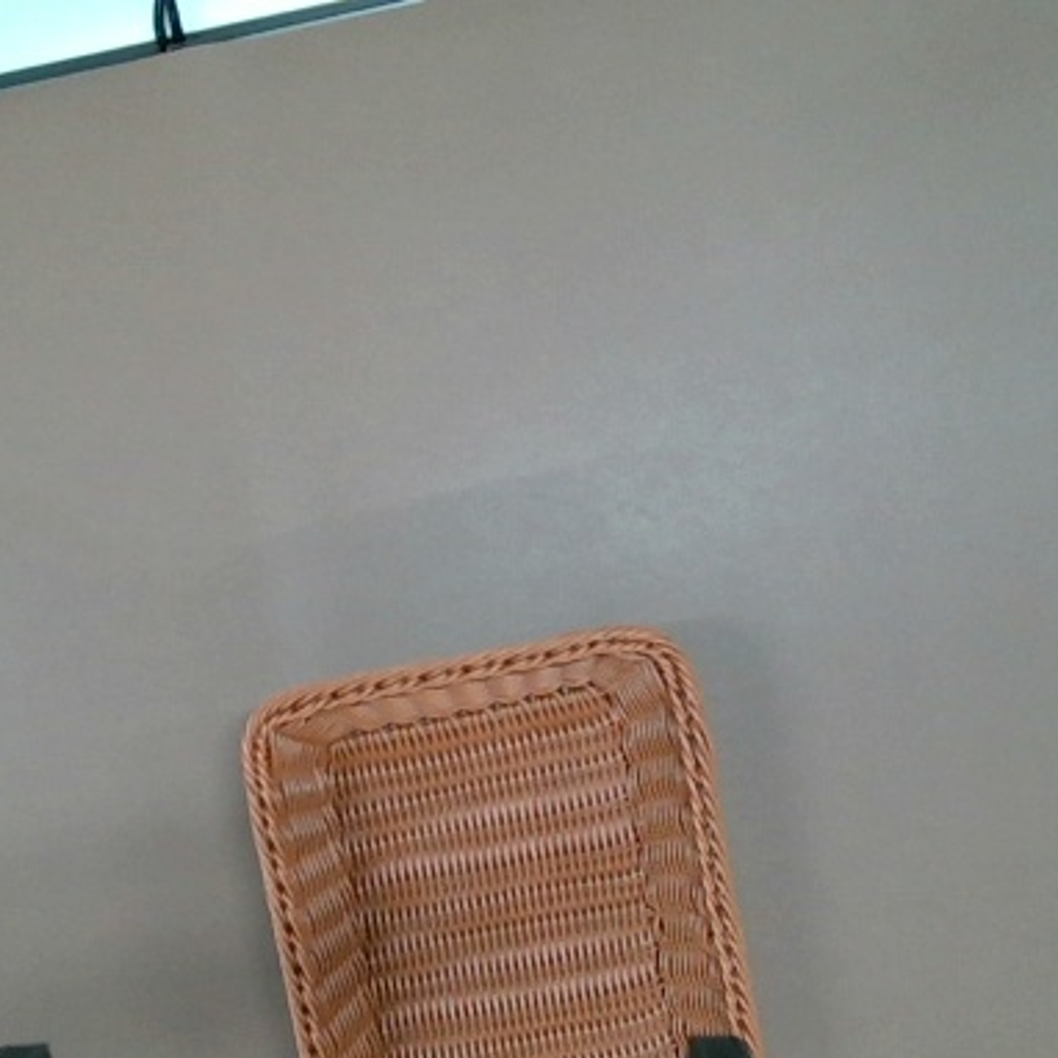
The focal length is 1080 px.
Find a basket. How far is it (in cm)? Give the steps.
Position in the image: (488, 829)
Edges: (292, 1010), (738, 922)
Apparent span = sqrt((738 - 292)^2 + (1010 - 922)^2) = 455 px
Actual span ≈ 24.3 cm
Depth = focal length * actual span / apparent span = 1080 * 24.3 / 455 = 57.7 cm
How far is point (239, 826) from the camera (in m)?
0.64
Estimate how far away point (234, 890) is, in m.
0.64
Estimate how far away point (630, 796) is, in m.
0.62
